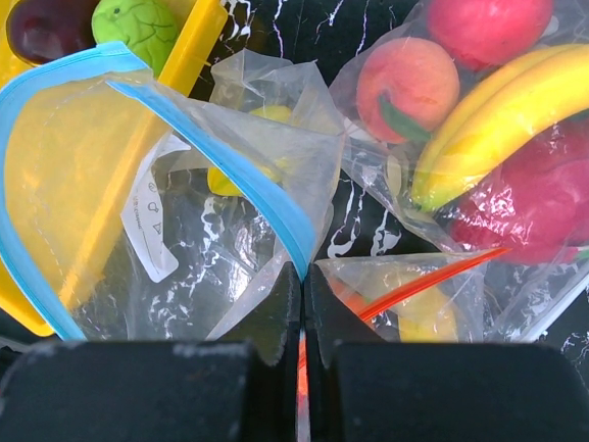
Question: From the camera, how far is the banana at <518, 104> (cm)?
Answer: It's roughly 22.9 centimeters from the lens.

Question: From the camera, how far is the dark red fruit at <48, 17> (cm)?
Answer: Roughly 33.9 centimeters.

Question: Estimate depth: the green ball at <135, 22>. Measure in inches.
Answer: 12.7 inches, roughly.

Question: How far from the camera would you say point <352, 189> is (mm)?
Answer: I'd estimate 362 millimeters.

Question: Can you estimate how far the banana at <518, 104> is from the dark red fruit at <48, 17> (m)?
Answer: My estimate is 0.370 meters.

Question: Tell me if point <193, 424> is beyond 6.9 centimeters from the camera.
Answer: No

